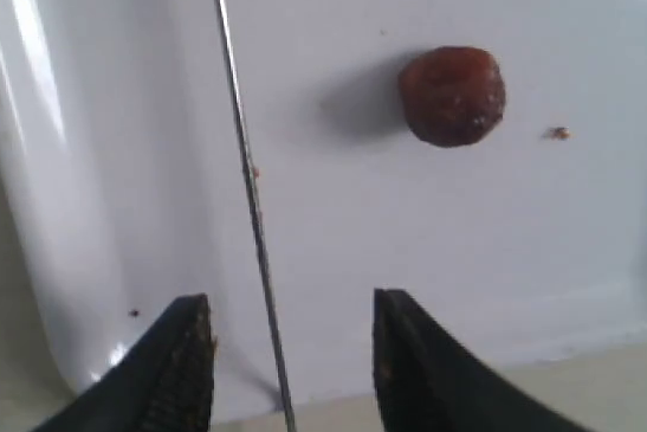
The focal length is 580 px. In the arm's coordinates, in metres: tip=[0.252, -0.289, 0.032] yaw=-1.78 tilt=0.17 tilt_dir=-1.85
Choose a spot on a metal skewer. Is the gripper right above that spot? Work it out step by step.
Metal skewer: at (250, 172)
Going straight down, the gripper lands at: (265, 251)
Offset right in the picture ≈ -0.004 m
Offset up in the picture ≈ 0.022 m
Picture right, in the arm's axes = (cos(yaw), sin(yaw)) = (cos(-1.78), sin(-1.78)) = (-0.208, -0.978)
Picture up, in the arm's axes = (-sin(yaw), cos(yaw)) = (0.978, -0.208)
Move = offset right × picture right + offset up × picture up = -0.004 × (-0.208, -0.978) + 0.022 × (0.978, -0.208) = (0.022, -0.001) m
Target = tip + move = (0.252, -0.289) + (0.022, -0.001) = (0.274, -0.290) m
Length of the move = √(0.022² + (-0.001)²) = 0.022 m
Lined up (within 0.02 m)? 0.022 ≥ 0.02, so no
